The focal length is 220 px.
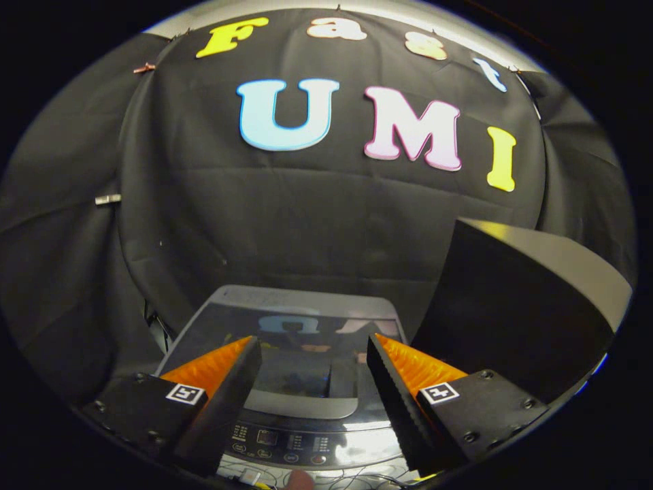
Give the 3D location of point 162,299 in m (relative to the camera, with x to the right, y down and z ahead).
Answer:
(-0.924, 0.348, 0.940)

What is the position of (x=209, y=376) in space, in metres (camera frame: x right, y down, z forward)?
(-0.061, 0.080, 0.083)

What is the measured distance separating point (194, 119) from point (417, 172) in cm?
103.9

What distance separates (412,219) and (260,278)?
763 millimetres

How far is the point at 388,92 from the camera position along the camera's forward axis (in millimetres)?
675

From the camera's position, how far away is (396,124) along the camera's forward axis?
2.438 ft

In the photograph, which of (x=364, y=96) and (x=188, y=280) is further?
(x=188, y=280)

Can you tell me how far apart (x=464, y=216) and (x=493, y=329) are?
2.796 ft

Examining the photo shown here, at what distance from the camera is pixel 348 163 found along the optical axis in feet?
2.674

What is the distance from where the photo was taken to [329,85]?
0.662 meters

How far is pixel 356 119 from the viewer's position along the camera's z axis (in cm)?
73.7

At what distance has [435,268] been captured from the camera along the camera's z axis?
984 millimetres

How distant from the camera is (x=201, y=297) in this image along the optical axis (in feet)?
3.408

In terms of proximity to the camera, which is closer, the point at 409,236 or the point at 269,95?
the point at 269,95

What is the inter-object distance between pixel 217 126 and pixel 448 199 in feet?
3.564

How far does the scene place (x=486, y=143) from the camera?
734 mm
